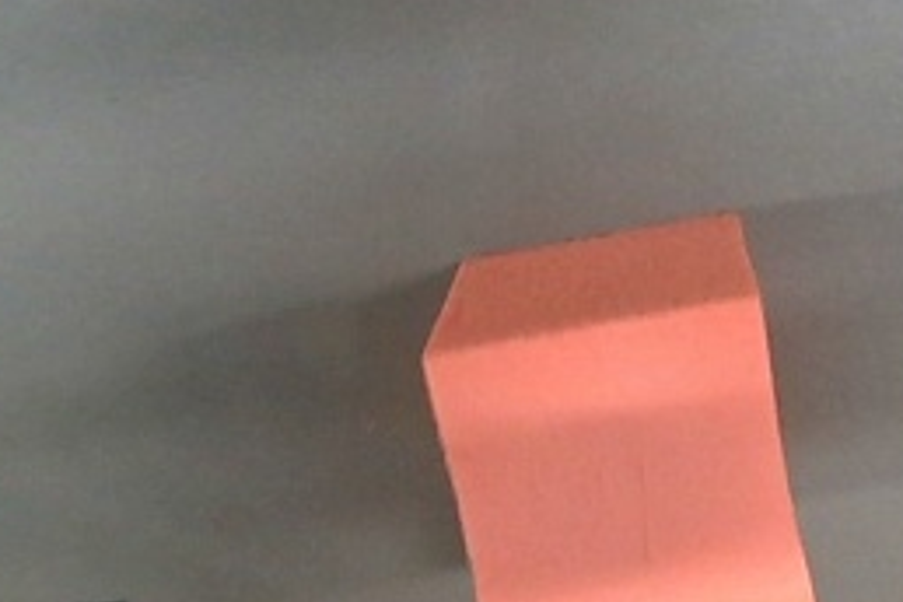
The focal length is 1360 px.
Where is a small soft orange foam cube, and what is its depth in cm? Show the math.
Pixel: (600, 376)
Edge pixels: (452, 479), (775, 421)
Apparent size = √((775 − 452)² + (479 − 421)²) = 328 px
True size ≈ 5.7 cm
Depth = focal length × true size ÷ apparent size = 1360 × 5.7 ÷ 328 = 23.6 cm
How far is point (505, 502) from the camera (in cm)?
23.7
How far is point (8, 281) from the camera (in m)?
0.289
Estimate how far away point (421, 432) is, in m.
0.295
